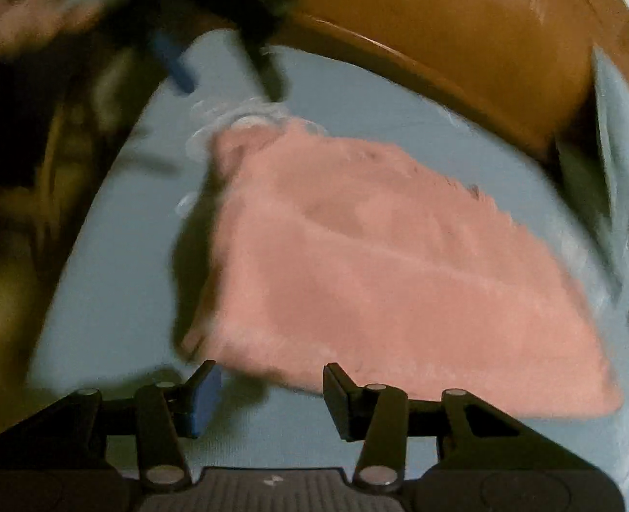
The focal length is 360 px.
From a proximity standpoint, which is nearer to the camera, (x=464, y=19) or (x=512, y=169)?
(x=464, y=19)

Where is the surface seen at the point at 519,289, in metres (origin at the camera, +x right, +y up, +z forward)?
(0.225, -0.032, 0.348)

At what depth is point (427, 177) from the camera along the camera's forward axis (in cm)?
41.8

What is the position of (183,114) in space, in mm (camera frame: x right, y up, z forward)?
(-135, 153, 345)

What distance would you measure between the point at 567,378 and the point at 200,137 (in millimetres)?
476

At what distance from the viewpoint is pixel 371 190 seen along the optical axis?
1.106ft

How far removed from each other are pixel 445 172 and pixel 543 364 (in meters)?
0.297

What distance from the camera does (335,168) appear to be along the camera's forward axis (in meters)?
0.339

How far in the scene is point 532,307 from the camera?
0.345 meters

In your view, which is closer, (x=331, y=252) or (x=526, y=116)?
(x=331, y=252)

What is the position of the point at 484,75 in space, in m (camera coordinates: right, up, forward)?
(0.386, 0.407, 0.670)

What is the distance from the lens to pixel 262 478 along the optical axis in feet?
0.170

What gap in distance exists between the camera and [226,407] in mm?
179

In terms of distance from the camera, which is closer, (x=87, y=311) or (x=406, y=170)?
(x=87, y=311)

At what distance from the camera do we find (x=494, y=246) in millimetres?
379

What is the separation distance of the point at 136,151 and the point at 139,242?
111 mm

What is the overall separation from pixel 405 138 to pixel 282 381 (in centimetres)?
42.6

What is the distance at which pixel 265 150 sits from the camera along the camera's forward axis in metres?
0.308

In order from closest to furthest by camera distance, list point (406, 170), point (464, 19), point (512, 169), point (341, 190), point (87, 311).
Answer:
point (87, 311) → point (341, 190) → point (406, 170) → point (464, 19) → point (512, 169)

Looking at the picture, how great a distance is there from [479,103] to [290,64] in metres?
0.450

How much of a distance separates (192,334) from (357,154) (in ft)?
0.886

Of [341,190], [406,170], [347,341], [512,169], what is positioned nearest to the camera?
[347,341]

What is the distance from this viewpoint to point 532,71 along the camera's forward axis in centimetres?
65.2
